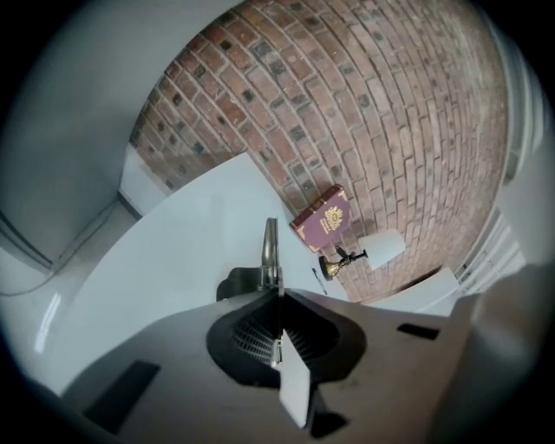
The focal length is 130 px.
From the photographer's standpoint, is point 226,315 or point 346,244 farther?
point 346,244

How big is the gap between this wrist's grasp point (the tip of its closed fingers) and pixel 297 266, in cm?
28.3

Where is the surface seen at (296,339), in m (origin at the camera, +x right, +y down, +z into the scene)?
(0.014, 0.094, 0.083)

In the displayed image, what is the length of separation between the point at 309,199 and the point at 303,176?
9.8 centimetres

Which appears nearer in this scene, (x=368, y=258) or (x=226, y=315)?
(x=226, y=315)

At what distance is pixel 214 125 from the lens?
1.123 feet

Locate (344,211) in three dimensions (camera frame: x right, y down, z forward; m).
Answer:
(0.246, -0.040, 0.456)

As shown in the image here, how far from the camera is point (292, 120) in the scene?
13.05 inches

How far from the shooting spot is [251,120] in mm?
335

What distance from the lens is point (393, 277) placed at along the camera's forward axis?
88.5 centimetres

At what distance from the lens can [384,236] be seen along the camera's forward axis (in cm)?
46.1

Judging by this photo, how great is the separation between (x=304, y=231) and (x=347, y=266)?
1.825 ft

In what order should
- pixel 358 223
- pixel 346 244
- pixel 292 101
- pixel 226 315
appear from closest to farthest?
pixel 226 315
pixel 292 101
pixel 358 223
pixel 346 244

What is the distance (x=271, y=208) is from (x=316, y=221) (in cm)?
15.7

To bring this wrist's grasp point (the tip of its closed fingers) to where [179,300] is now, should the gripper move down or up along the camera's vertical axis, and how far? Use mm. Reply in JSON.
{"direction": "down", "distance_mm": 26}

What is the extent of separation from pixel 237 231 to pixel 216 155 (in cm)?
33.9

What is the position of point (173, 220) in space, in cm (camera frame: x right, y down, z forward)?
(-12.4, -0.1, 13.1)

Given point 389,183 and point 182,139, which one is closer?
point 182,139

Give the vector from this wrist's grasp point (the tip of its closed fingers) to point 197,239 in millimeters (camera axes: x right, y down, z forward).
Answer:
(-111, -31, 40)

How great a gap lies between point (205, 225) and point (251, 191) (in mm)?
178

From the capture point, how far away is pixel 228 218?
0.707 ft

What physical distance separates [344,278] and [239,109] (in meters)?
1.11

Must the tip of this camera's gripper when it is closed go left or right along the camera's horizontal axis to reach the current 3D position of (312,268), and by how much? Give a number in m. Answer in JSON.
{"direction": "right", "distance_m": 0.121}

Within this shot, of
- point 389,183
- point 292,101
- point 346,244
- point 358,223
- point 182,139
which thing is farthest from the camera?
point 346,244

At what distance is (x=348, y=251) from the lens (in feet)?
2.21

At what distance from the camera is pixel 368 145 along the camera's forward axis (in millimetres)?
350

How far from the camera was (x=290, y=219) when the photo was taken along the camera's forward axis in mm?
480
